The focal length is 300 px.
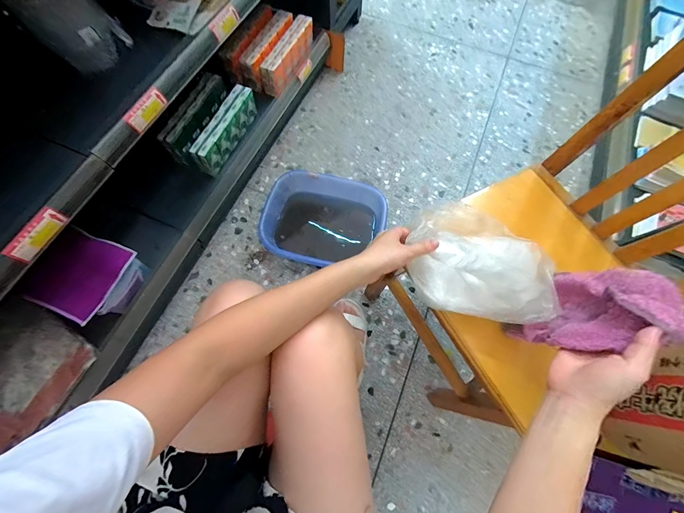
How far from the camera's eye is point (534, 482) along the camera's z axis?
1.009ft

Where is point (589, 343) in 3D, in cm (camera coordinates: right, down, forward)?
(29.0, 10.2, 34.7)

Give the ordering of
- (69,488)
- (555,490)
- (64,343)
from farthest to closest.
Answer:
(64,343) → (555,490) → (69,488)

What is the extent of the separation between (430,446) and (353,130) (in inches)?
41.47

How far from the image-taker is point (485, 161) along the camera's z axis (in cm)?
109.4

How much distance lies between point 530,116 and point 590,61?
46.9 centimetres

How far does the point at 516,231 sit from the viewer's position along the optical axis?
1.820 feet

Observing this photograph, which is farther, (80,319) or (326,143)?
(326,143)

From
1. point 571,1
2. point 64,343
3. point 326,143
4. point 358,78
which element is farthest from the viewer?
point 571,1

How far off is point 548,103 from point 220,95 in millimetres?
1259

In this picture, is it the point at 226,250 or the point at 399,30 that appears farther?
the point at 399,30

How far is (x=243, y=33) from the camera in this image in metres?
0.966

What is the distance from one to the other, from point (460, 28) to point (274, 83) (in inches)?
40.34

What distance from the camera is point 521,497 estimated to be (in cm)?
30.8

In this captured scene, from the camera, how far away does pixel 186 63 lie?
664 millimetres

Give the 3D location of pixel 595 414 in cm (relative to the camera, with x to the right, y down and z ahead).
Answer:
(26.2, 16.4, 30.7)

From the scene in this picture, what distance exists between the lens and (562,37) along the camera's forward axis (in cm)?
137.5

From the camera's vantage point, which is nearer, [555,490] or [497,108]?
[555,490]

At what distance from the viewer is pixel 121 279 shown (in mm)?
667

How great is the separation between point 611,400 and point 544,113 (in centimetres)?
125.9

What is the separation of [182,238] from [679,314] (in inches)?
36.43

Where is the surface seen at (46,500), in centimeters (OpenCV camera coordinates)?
(-16.3, 13.5, 16.3)

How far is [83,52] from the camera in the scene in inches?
24.00
